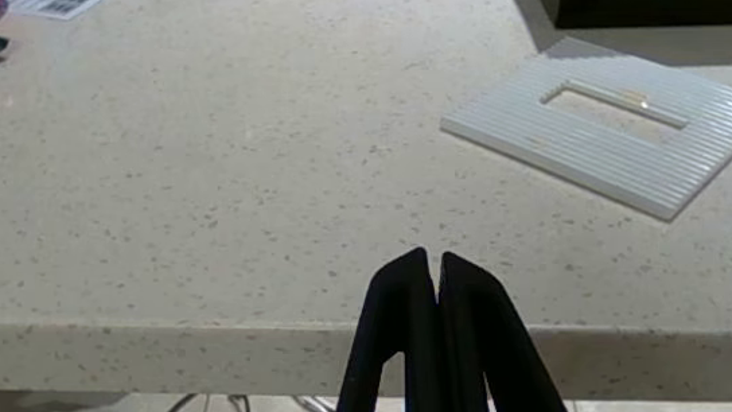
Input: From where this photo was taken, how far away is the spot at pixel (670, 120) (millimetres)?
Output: 462
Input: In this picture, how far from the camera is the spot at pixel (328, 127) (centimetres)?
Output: 46.4
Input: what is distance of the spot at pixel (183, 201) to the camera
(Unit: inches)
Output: 16.1
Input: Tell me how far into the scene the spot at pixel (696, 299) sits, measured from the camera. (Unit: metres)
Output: 0.352
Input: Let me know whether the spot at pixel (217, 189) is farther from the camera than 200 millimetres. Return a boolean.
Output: true
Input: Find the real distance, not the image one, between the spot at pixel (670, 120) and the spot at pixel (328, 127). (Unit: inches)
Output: 7.0
